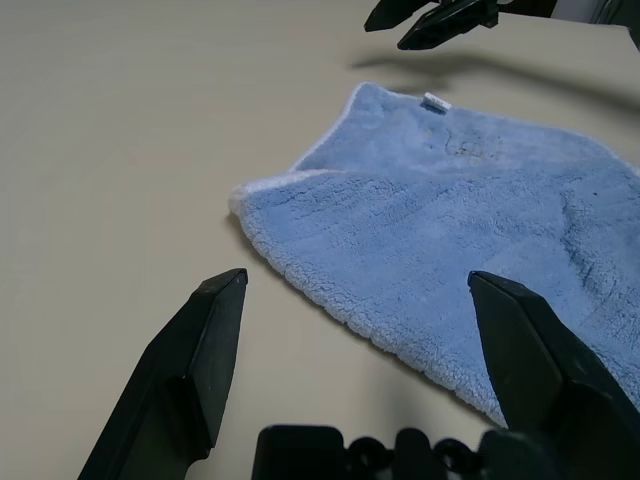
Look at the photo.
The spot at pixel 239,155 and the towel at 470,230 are 15.6 cm apart.
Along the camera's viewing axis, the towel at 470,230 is 21.4 cm out.
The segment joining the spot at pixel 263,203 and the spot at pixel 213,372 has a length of 13.9 cm.
